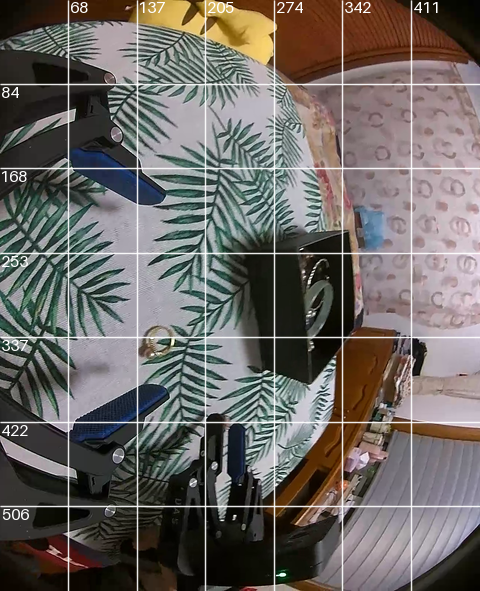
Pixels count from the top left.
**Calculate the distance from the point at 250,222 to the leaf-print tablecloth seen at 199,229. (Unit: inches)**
2.4 in

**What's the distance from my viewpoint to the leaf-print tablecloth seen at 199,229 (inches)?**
6.6 in

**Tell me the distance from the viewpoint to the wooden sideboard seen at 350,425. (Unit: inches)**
42.6 in

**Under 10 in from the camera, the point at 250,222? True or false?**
true

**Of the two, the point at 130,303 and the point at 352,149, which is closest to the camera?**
the point at 130,303

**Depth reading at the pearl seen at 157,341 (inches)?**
6.0 in

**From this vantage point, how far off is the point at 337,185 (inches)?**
41.4 in

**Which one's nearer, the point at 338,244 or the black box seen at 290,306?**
the black box seen at 290,306

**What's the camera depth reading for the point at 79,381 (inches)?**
4.5 in

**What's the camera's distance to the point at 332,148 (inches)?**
39.7 in

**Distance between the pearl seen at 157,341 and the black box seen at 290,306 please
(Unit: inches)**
4.2 in

